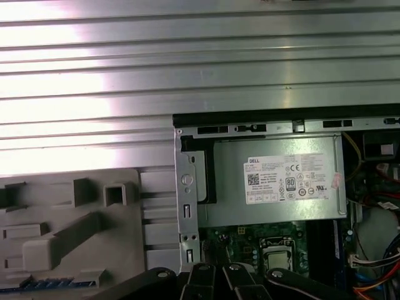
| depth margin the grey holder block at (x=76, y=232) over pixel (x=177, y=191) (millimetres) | 86 |
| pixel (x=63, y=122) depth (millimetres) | 380 |
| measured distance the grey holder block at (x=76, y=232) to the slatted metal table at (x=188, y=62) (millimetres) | 286 |
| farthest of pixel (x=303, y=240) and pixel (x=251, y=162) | pixel (x=303, y=240) |
